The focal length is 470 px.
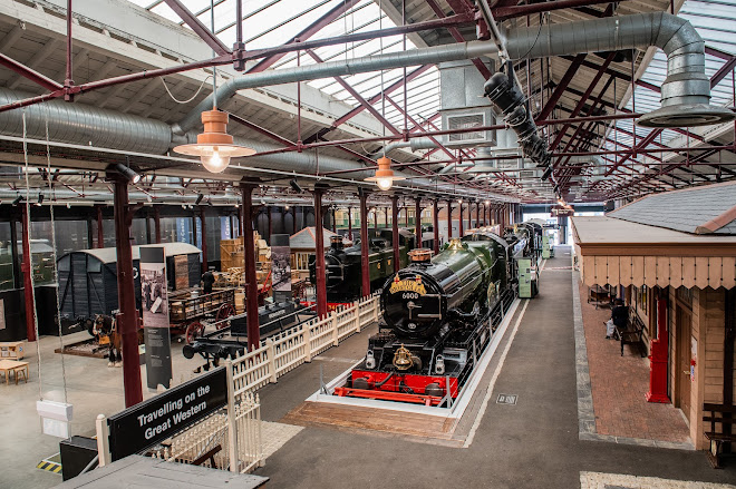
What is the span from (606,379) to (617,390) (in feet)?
2.42

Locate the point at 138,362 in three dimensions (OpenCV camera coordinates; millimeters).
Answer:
(-4693, 2420, 9761)

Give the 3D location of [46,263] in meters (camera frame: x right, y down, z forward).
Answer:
(-14.84, 0.87, 21.98)

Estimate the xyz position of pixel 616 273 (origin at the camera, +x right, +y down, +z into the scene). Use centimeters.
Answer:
(346, 40, 660)

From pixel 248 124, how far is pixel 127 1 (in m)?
2.83

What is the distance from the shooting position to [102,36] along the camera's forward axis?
269 inches

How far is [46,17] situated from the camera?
6.20m

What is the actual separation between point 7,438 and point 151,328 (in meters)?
3.53

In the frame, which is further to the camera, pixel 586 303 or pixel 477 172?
pixel 586 303

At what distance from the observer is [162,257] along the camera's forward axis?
1088cm

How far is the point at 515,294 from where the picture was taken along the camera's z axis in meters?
22.4

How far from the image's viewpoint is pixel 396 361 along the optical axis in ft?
34.4

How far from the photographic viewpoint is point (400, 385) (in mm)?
10269

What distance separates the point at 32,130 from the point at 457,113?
802 cm

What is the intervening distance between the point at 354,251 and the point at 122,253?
12.7 metres

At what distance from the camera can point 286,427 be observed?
9.27 meters

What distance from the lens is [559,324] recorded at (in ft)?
54.7

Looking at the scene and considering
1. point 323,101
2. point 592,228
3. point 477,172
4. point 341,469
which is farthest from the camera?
point 477,172

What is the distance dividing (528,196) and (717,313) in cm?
4357

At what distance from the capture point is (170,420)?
5752mm

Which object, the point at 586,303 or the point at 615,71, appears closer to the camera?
the point at 615,71

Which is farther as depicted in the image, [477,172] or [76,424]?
[477,172]

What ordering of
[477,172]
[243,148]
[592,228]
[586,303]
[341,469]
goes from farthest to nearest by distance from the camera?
[586,303] → [477,172] → [592,228] → [341,469] → [243,148]
